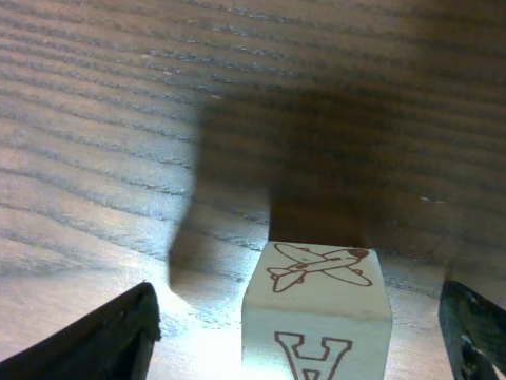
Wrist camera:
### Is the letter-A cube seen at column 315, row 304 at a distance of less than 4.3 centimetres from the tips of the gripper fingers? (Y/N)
Y.

